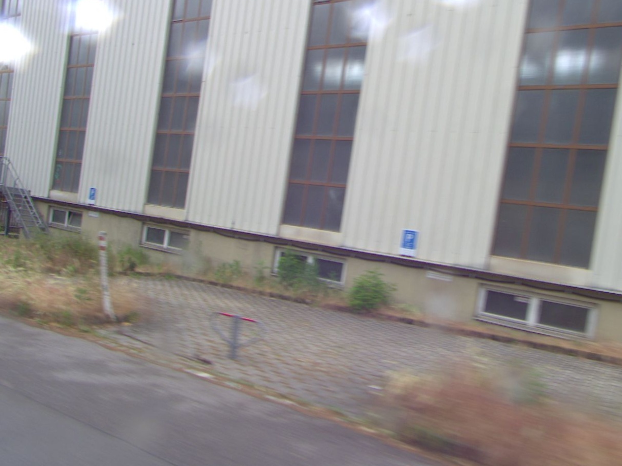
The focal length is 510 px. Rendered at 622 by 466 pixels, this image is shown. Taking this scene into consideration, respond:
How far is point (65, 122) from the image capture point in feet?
68.5

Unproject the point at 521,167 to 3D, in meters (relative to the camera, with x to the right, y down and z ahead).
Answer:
(4.49, -1.35, 10.62)

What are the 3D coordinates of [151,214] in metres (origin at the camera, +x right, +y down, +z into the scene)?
(-5.24, -0.56, 17.30)

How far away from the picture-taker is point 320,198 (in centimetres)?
1346

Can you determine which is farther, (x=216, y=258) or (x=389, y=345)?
(x=216, y=258)

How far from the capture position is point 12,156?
74.7ft

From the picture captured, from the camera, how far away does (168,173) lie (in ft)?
55.8

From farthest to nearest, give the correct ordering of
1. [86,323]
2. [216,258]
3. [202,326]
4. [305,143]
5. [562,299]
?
[216,258] > [305,143] > [562,299] > [202,326] > [86,323]

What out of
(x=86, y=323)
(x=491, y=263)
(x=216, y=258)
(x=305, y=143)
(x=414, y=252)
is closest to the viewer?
(x=86, y=323)

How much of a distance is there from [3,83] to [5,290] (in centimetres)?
2024

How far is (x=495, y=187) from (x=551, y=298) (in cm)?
252

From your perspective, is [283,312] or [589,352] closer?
[589,352]

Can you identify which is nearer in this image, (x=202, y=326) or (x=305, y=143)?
(x=202, y=326)

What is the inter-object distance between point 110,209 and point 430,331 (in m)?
13.0

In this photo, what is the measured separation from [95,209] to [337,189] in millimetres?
10495

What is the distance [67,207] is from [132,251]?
4.49m

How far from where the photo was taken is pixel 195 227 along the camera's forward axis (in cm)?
1622

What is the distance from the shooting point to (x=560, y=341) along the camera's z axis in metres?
9.54

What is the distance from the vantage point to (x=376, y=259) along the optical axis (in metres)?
12.5

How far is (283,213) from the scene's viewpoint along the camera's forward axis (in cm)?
1420

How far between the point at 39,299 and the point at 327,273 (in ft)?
24.4

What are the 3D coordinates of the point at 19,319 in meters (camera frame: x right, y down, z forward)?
(-3.88, 1.12, 7.04)

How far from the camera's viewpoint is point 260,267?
14442 millimetres
